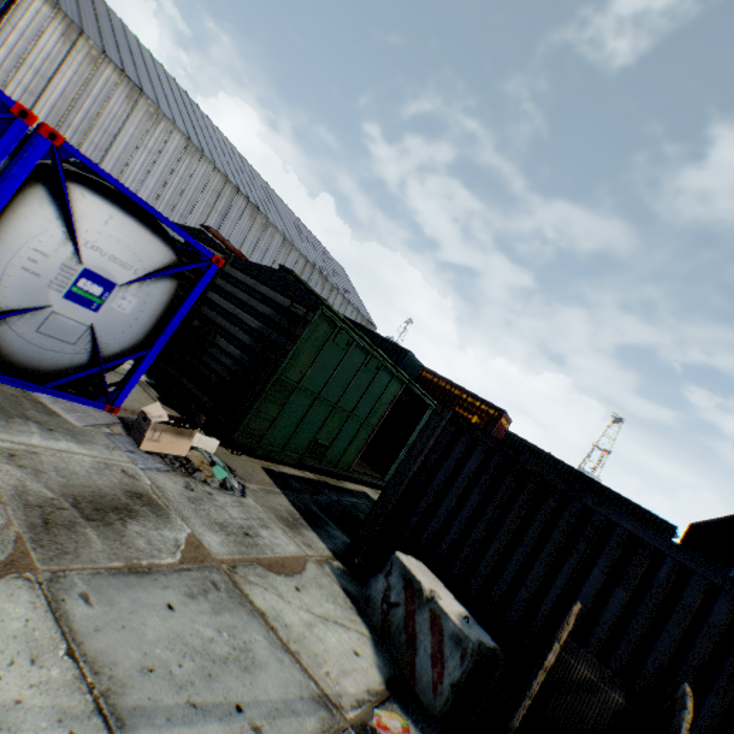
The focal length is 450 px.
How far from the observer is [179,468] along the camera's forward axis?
689 cm

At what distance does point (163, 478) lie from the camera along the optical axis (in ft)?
20.5

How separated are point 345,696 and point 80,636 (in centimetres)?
244

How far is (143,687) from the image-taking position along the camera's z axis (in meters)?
3.13

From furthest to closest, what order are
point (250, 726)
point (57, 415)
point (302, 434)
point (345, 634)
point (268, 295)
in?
point (302, 434), point (268, 295), point (57, 415), point (345, 634), point (250, 726)

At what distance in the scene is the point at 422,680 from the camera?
5.21m

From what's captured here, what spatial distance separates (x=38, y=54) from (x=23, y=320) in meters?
29.2

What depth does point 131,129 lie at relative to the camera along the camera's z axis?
29882 millimetres

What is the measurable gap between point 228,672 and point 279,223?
45908mm

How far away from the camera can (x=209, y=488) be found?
271 inches

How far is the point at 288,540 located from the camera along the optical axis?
6.92 metres

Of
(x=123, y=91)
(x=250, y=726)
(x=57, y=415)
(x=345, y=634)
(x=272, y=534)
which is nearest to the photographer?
(x=250, y=726)

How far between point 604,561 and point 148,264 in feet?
24.7

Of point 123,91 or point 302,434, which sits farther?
point 123,91

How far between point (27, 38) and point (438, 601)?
34.2 metres

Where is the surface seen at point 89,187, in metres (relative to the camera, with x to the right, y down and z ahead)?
(-3.59, -2.33, 5.74)

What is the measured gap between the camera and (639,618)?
5690 mm

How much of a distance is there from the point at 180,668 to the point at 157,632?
35 cm

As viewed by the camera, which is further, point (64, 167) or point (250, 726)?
point (64, 167)

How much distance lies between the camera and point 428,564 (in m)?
6.89

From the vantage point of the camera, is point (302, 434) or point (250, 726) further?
point (302, 434)

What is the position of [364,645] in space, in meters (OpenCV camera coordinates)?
(-0.03, 3.24, 5.47)

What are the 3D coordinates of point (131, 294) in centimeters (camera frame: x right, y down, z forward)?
(-347, -108, 659)
